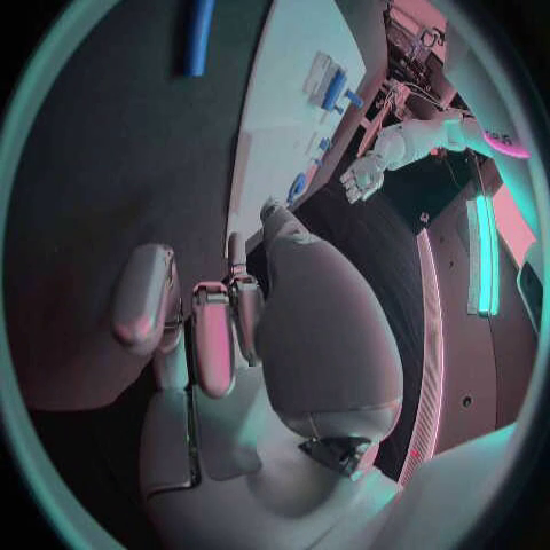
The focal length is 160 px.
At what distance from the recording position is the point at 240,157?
0.566ft

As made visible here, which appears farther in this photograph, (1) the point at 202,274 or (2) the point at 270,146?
(1) the point at 202,274

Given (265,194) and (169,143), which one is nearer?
(169,143)

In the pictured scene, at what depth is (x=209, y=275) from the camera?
0.321 m

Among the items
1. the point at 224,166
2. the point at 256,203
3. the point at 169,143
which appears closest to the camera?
the point at 169,143

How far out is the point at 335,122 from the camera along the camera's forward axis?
30.8 centimetres

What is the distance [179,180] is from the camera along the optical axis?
128 mm

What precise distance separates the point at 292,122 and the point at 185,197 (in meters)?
0.187

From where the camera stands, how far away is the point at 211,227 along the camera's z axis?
22.6cm

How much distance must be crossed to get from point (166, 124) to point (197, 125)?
1.21 inches

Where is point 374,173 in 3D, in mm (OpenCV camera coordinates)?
(301, -237, 359)

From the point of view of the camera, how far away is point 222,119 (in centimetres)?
12.0

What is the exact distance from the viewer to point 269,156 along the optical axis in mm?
222

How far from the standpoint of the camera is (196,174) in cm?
14.1

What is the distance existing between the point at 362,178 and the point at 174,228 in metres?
0.481

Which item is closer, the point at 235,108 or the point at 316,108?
the point at 235,108

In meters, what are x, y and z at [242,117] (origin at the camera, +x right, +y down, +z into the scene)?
(-0.031, -0.134, 0.131)

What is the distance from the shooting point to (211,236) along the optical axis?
0.795ft

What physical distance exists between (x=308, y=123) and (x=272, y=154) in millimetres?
100

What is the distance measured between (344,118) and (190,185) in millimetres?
486

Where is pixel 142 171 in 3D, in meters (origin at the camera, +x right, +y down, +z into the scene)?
(-0.105, -0.067, 0.089)

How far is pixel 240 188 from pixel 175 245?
0.375 ft

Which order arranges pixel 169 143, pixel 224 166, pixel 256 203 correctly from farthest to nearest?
pixel 256 203 > pixel 224 166 > pixel 169 143
